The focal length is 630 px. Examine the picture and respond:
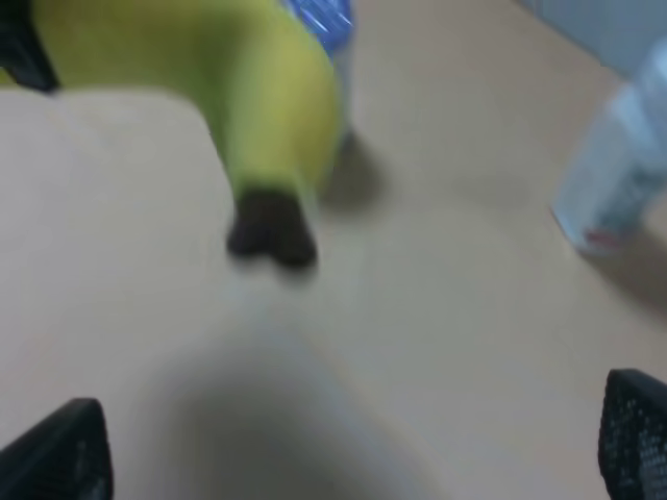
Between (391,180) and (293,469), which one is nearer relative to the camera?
(293,469)

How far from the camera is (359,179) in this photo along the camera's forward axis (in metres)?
0.47

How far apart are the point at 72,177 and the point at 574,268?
0.36 m

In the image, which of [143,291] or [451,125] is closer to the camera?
[143,291]

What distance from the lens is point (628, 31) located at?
502 mm

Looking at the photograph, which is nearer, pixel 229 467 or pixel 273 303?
pixel 229 467

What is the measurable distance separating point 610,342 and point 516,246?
8.7 cm

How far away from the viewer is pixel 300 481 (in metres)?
0.37

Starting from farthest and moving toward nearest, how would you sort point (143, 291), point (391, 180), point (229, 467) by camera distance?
point (391, 180), point (143, 291), point (229, 467)

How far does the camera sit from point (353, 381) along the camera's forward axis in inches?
15.53

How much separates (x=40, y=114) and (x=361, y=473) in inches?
13.54

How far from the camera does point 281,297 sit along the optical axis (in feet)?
1.37

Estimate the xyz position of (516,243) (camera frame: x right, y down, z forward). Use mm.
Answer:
(127, -5, 449)

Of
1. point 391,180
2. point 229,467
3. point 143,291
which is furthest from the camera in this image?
point 391,180

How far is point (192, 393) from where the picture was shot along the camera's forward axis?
38.6 cm

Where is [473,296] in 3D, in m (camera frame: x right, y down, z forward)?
(0.093, 0.031, 0.427)

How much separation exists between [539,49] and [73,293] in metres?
0.41

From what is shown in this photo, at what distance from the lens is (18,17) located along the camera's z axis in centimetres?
19.8

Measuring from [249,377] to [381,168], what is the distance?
183 mm

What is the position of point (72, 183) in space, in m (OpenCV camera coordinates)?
(-0.185, -0.047, 0.449)

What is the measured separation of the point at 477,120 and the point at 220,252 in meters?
0.23

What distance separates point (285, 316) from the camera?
41.2 cm

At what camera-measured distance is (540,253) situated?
44.6cm
